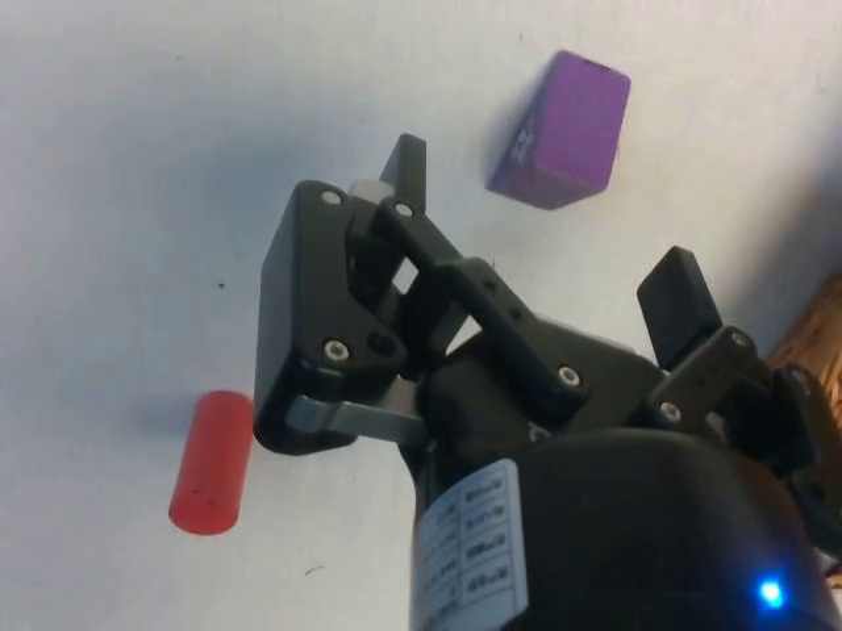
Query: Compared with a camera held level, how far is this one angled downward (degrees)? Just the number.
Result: 49
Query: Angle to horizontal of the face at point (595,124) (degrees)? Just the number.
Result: 44
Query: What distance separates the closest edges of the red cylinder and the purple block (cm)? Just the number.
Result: 16
